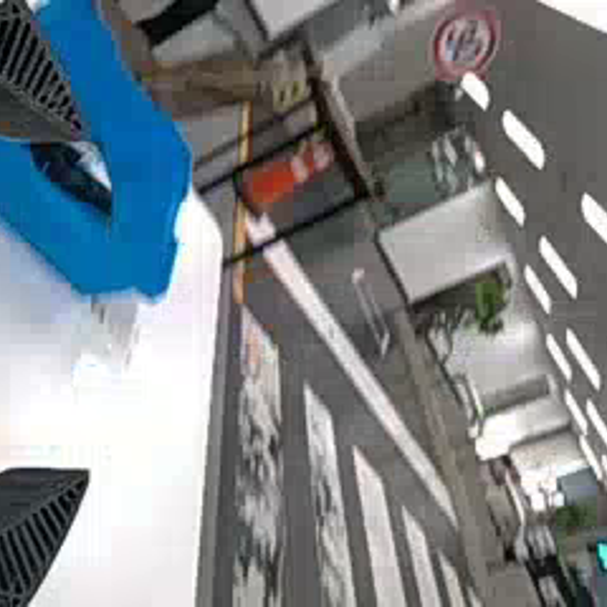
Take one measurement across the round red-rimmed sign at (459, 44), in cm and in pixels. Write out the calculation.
Physical size: about 39.6 cm
Opposite edges: (433, 44), (496, 44)
Size in pixels = 496 - 433 = 63 px
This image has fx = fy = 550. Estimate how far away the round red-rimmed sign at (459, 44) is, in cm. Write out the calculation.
Depth = focal length * physical size / size in pixels = 550 * 39.6 / 63 = 345.7 cm
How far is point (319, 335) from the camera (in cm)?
436.6
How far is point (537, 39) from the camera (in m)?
4.817
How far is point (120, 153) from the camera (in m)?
0.704
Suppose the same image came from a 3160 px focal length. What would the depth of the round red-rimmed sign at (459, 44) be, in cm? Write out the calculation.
Depth = focal length * physical size / size in pixels = 3160 * 39.6 / 63 = 1986.3 cm
